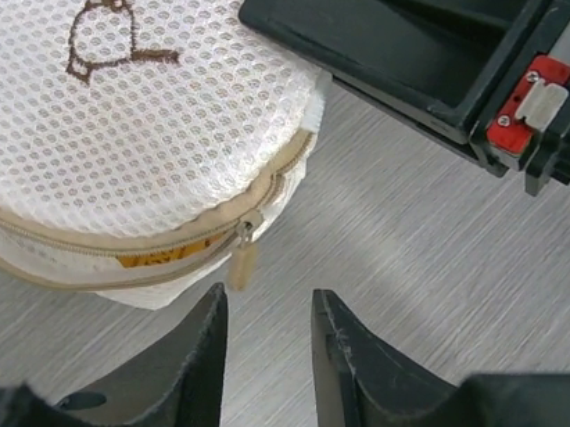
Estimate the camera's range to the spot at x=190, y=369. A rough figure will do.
The spot at x=190, y=369 sits about 9 centimeters away.

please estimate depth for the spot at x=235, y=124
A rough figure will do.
Its depth is about 16 centimeters.

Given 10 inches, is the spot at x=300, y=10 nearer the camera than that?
yes

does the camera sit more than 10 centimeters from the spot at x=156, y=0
yes

